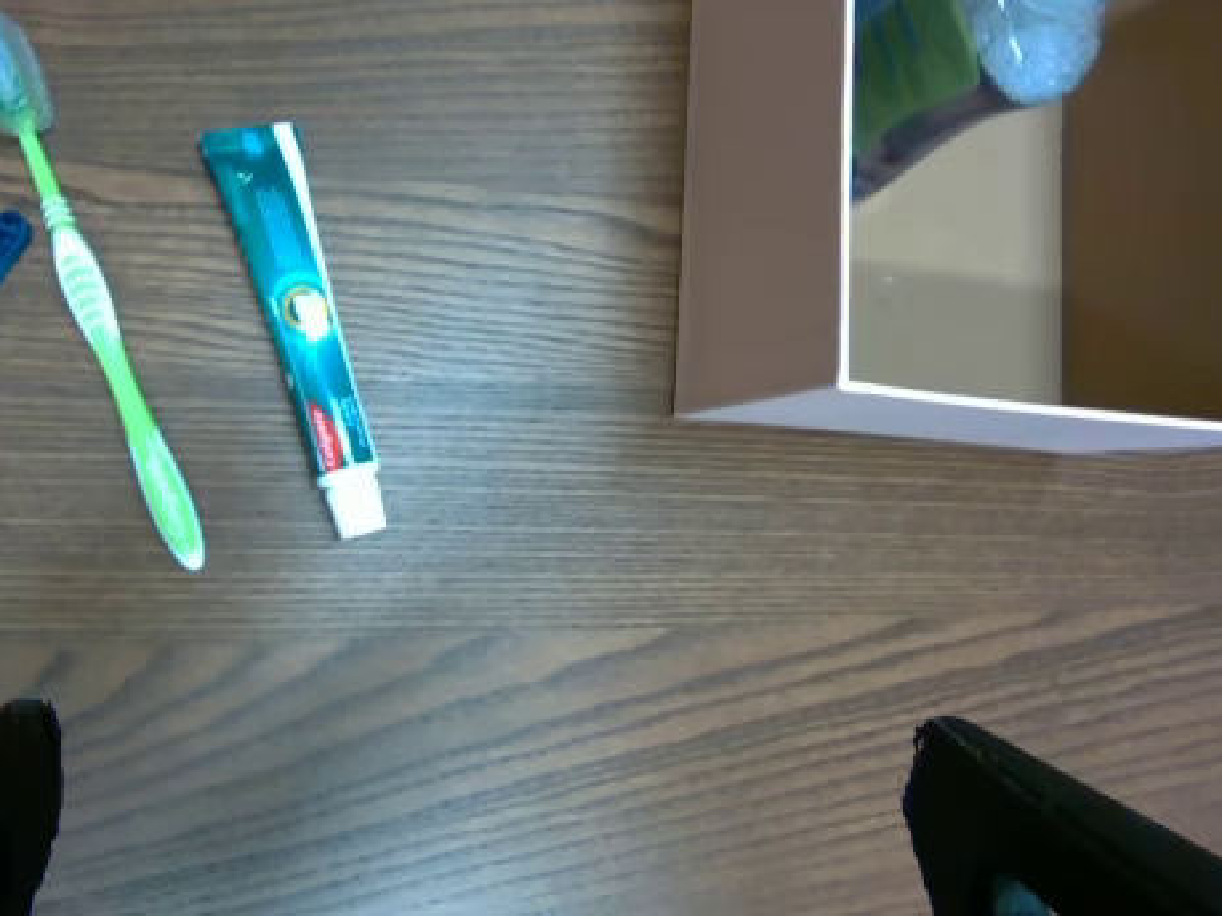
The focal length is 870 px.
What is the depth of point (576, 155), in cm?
33.0
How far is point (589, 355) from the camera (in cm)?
32.6
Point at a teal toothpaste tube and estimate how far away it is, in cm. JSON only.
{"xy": [254, 155], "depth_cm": 29.4}
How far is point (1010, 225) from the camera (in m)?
0.38
